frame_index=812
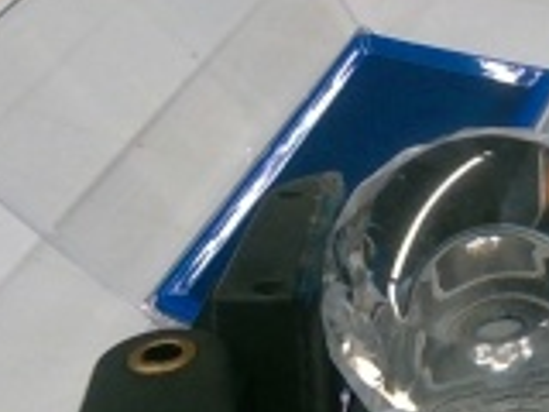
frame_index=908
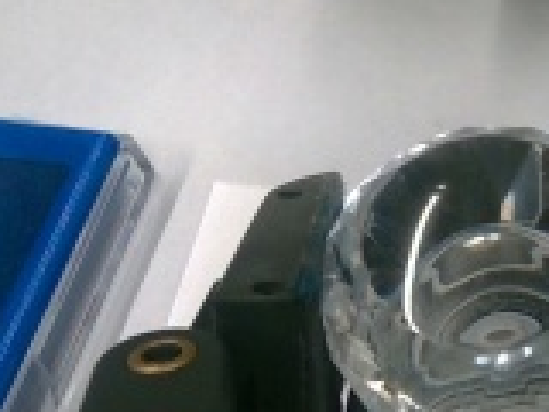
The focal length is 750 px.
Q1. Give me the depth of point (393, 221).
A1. I'd estimate 9.1 cm.

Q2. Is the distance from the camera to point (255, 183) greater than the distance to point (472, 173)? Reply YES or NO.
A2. YES

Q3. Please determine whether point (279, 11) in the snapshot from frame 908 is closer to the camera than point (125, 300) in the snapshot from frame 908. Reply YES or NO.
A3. NO

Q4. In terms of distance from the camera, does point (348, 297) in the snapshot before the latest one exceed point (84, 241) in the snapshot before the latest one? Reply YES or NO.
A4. NO

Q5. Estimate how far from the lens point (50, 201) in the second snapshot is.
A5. 16.8 cm or so.

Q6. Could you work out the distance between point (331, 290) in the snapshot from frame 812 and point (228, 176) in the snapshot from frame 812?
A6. It comes to 20.2 cm.

